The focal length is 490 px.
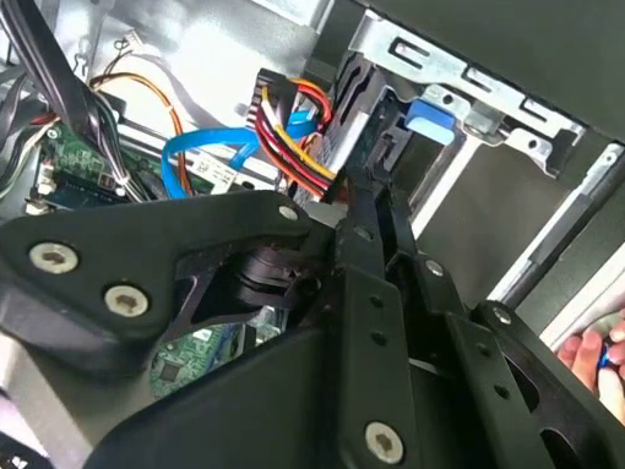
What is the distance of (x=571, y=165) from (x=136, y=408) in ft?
0.50

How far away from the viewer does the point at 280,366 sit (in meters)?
0.08

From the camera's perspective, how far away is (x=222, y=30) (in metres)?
0.30

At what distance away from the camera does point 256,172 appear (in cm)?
30.0

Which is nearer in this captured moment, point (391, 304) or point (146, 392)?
point (146, 392)

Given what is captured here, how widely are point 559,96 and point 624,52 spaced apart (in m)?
0.02

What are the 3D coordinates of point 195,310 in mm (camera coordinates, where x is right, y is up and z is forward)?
(-24, -16, 102)

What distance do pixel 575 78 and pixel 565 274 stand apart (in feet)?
0.24

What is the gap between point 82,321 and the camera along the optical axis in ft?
0.21

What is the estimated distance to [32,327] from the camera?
6.6cm

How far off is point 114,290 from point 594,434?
0.09 m

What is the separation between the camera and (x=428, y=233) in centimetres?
31.7

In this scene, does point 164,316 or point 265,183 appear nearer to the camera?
point 164,316

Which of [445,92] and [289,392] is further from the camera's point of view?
[445,92]

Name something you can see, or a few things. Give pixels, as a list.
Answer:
- blue cable [201,136]

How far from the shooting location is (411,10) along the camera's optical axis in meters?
0.13

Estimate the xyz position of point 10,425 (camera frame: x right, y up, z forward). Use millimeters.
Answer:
(-46, -29, 76)

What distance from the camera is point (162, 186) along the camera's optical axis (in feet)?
0.90
